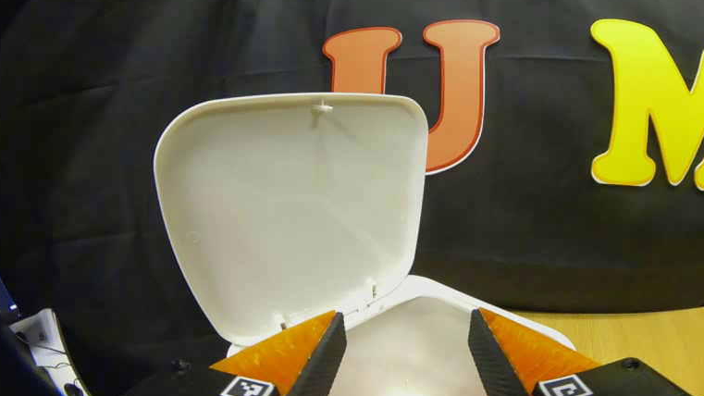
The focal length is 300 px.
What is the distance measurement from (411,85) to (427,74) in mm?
33

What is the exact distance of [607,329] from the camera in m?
0.36

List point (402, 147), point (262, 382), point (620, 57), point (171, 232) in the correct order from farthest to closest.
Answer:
1. point (620, 57)
2. point (402, 147)
3. point (171, 232)
4. point (262, 382)

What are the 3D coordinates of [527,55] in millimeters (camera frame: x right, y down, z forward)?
(238, -235, 321)

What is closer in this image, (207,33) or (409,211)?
(409,211)

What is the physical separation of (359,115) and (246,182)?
80 mm

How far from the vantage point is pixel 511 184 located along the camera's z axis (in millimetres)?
387

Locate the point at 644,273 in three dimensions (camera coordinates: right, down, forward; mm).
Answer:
(494, 159, 307)

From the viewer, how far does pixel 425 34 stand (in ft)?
1.27

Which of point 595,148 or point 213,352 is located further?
point 213,352

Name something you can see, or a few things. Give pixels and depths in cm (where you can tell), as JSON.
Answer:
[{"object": "table", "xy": [655, 339]}, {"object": "white desktop bin", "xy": [415, 316], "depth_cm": 26.4}]

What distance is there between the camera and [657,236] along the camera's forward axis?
27.4 centimetres

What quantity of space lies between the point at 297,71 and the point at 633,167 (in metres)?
0.60

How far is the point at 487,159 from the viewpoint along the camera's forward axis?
396mm

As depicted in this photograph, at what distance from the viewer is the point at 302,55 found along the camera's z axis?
503 mm

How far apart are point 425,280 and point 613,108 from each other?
37.1 cm

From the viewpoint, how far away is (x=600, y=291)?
1.194 feet

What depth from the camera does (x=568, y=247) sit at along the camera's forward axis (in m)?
0.36
